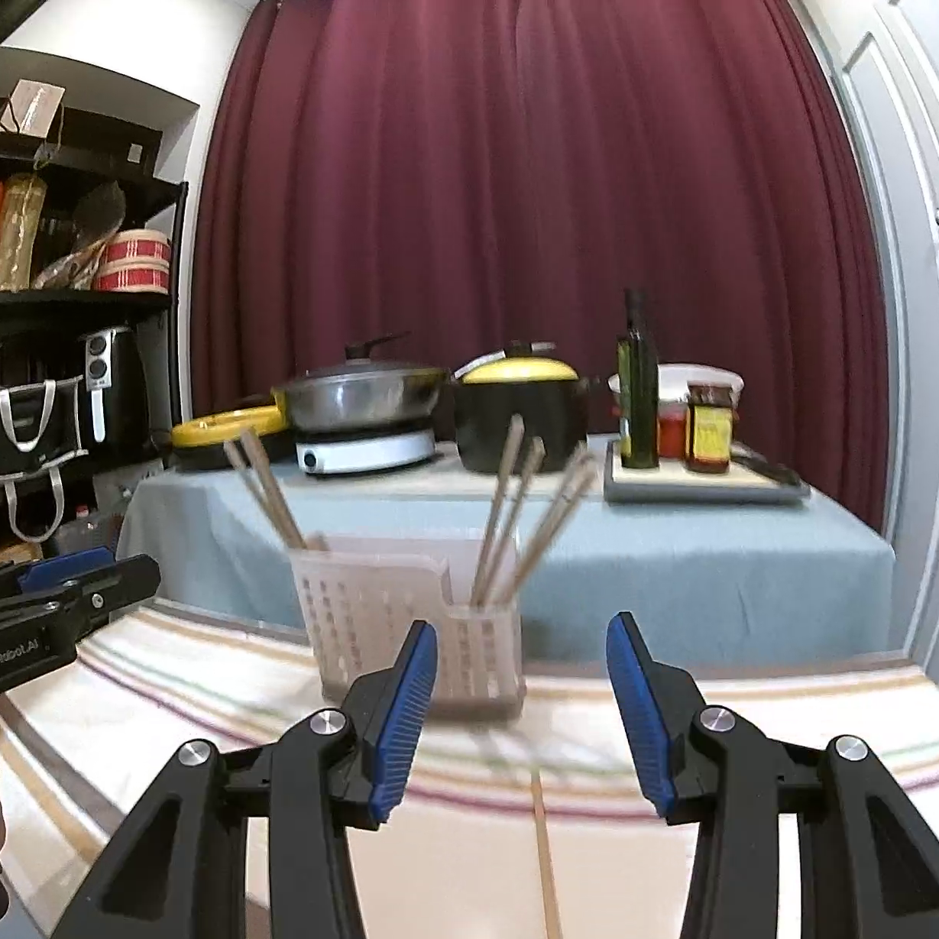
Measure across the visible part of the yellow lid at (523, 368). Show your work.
Real size ~ 15.6 cm
Edge pixels: (471, 370), (572, 367)
Apparent size = sqrt((572 - 471)**2 + (370 - 367)**2) = 101 px
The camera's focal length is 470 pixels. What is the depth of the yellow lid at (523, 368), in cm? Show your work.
Distance from the camera = focal length * real size / apparent size = 470 * 15.6 / 101 = 72.6 cm
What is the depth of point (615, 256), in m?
0.899
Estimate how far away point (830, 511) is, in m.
0.548
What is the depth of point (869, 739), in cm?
27.1
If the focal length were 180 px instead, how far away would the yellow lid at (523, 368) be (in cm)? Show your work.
Distance from the camera = focal length * real size / apparent size = 180 * 15.6 / 101 = 27.8 cm
